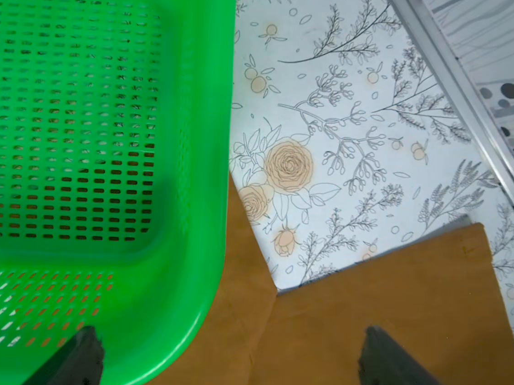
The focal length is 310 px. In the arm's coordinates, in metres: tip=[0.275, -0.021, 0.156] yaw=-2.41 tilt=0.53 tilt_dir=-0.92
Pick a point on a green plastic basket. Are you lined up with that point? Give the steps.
Green plastic basket: at (14, 42)
Spot straight below the gripper: (222, 252)
Gap right in the image ~ -0.161 m
Gap up in the image ~ 0.149 m
Image right, in the arm's axes = (cos(yaw), sin(yaw)) = (cos(-2.41), sin(-2.41)) = (-0.744, -0.668)
Image up, in the arm's axes = (-sin(yaw), cos(yaw)) = (0.668, -0.744)
Move = gap right * image right + gap up * image up = -0.161 * (-0.744, -0.668) + 0.149 * (0.668, -0.744) = (0.219, -0.003) m
New position = tip + move = (0.275, -0.021) + (0.219, -0.003) = (0.494, -0.024) m
Length of the move = sqrt(0.219**2 + (-0.003)**2) = 0.219 m
Lined up (within 0.02 m)? 0.219 >= 0.02, so no
